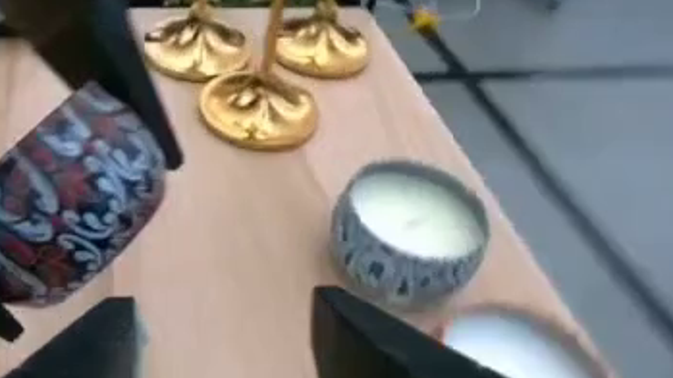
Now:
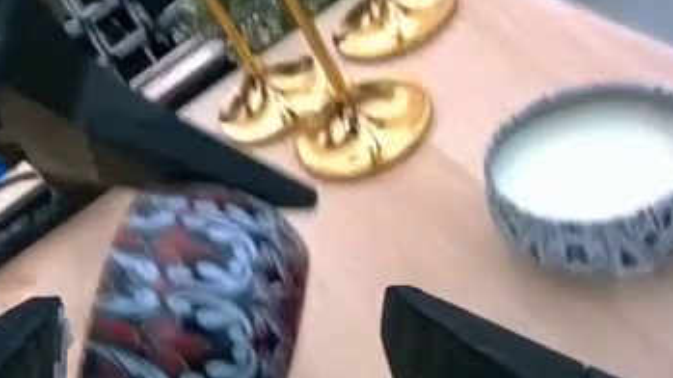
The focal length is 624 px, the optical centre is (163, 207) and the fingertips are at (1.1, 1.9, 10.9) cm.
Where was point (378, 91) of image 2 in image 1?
[286, 91]
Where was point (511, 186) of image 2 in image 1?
[361, 204]
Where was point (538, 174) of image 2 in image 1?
[379, 206]
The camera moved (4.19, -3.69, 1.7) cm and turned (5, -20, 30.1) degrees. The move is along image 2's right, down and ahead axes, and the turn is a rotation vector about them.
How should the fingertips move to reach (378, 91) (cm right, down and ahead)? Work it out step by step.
Same point in image 1: (286, 91)
Lens distortion: small
With the camera's turn undone = (286, 91) rotated by (-5, 20, -30.1) degrees = (450, 24)
Disparity in x = 450 - 378 = 72 px
Pixels from centre = 450 - 163 = 287 px
Depth = (focal length × move right - pixels from centre × move ahead) / disparity = (624 × 4.19 - 287 × 1.7) / 72 = (2614.56 - 487.9) / 72 = 2126.66 / 72 = 29.5 cm
Right of the camera = (x - centre x) × depth / focal length = (378 - 163) × 29.5 / 624 = 10.2 cm
Down from the camera = (y - centre y) × depth / focal length = (91 - 207) × 29.5 / 624 = -5.5 cm
From the fingertips = (right, down, depth) - fingertips = (10.2, -5.5, 29.5) - (1.1, 1.9, 10.9) = (9.1, -7.4, 18.6) cm
Would closing now pinch that exact spot? no
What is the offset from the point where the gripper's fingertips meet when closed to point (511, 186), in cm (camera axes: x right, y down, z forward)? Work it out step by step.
Same point in image 1: (361, 204)
Lens distortion: small
With the camera's turn undone = (361, 204) rotated by (-5, 20, -30.1) degrees = (609, 80)
Disparity in y = 80 - 186 = -106 px
Pixels from centre = 80 - 207 = -127 px
Depth = (focal length × move down - pixels from centre × move ahead) / disparity = (624 × (-3.69) - (-127) × 1.7) / (-106) = (-2302.56 - (-215.9)) / (-106) = -2086.66 / (-106) = 19.7 cm
Right of the camera = (x - centre x) × depth / focal length = (511 - 163) × 19.7 / 624 = 11.0 cm
Down from the camera = (y - centre y) × depth / focal length = (186 - 207) × 19.7 / 624 = -0.7 cm
From the fingertips = (right, down, depth) - fingertips = (11.0, -0.7, 19.7) - (1.1, 1.9, 10.9) = (9.9, -2.6, 8.8) cm
Would closing now pinch that exact spot? no
